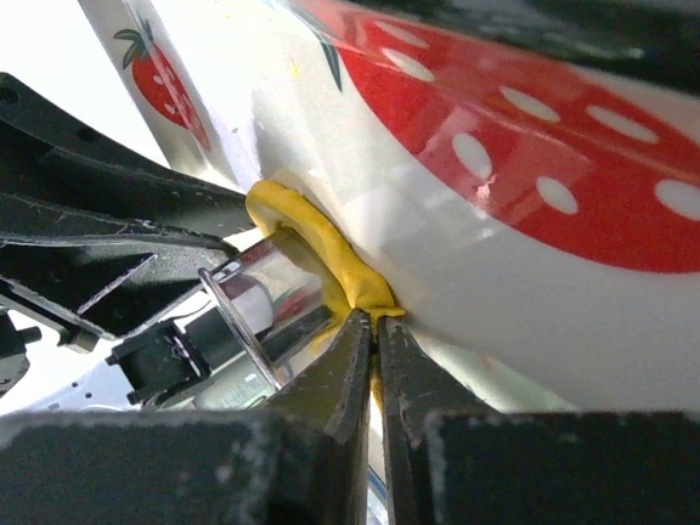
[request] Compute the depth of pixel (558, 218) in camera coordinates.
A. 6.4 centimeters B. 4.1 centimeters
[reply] A
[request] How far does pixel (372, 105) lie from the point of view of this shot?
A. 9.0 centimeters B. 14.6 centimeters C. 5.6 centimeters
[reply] A
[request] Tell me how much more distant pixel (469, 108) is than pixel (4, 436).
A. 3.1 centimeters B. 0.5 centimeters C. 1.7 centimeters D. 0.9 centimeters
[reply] A
